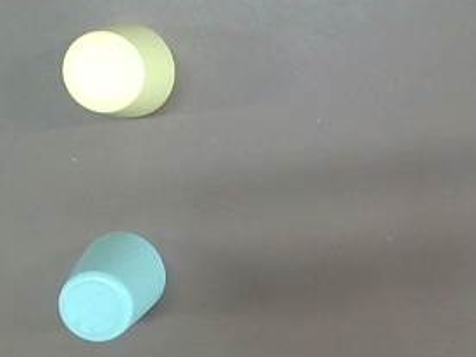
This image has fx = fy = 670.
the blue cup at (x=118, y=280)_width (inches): 2.5
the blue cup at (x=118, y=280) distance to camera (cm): 50.0
